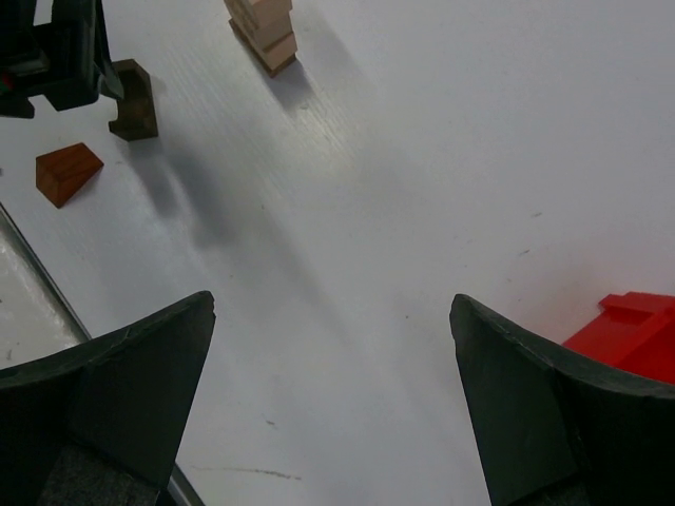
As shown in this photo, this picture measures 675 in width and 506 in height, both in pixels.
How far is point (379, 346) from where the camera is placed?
0.375m

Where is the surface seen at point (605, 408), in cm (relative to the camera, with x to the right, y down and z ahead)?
(3.8, 2.3, 6.0)

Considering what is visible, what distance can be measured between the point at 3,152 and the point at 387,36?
0.366 metres

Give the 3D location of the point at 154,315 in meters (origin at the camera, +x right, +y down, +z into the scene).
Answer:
(-0.055, 0.019, 0.118)

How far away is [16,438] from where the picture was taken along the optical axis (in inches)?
2.43

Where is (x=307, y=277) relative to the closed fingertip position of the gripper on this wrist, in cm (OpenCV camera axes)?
(-2.9, 0.6, 22.6)

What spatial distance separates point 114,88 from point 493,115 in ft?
1.015

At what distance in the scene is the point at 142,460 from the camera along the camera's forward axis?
9.9cm

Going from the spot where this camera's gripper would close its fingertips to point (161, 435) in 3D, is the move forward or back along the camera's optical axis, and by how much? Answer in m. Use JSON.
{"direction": "back", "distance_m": 0.040}

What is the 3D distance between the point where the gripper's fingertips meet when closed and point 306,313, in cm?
23.1

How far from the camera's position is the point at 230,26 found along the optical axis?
14.84 inches

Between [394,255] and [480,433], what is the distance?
10.40 inches

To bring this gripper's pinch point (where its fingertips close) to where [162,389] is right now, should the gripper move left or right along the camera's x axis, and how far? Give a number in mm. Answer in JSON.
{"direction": "left", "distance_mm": 43}

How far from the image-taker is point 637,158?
37.9 centimetres

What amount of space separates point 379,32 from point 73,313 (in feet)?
1.244

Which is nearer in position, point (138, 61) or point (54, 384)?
point (54, 384)

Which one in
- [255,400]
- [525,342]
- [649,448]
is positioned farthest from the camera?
[255,400]

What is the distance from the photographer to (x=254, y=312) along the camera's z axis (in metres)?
0.374

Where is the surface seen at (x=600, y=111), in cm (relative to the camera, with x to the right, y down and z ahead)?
(23.6, -12.9, 38.0)

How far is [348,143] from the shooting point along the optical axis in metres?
0.377

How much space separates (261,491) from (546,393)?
370mm

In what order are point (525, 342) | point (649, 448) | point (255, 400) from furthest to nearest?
point (255, 400) > point (525, 342) > point (649, 448)

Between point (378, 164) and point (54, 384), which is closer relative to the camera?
point (54, 384)

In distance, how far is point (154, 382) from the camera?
0.343ft

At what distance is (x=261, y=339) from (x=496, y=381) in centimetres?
29.7

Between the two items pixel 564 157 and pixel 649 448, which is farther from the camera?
pixel 564 157

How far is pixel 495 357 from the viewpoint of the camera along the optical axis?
4.14 inches
